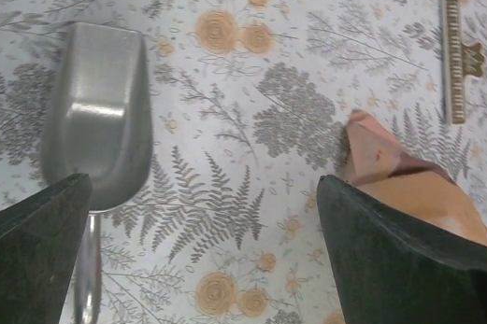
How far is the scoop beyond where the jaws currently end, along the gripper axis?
About 4.7 inches along the axis.
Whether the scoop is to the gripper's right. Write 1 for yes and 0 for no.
0
